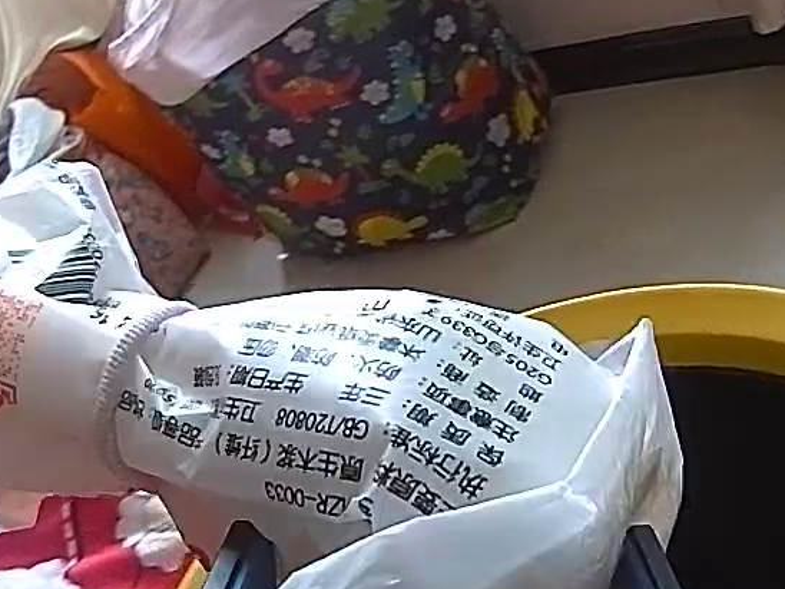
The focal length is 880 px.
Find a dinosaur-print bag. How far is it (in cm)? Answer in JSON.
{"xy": [388, 116], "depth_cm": 118.3}
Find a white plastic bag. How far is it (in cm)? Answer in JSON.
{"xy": [444, 473], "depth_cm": 10.2}
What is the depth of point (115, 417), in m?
0.129
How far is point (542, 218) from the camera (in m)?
1.312
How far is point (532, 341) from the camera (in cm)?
11.5
